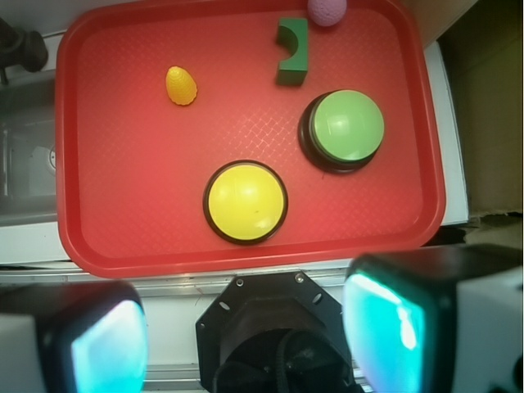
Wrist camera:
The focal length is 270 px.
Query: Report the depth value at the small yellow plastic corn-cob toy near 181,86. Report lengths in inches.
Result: Close to 10.5 in.
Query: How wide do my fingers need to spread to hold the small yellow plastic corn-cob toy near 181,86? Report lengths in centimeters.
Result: Around 3.0 cm across.
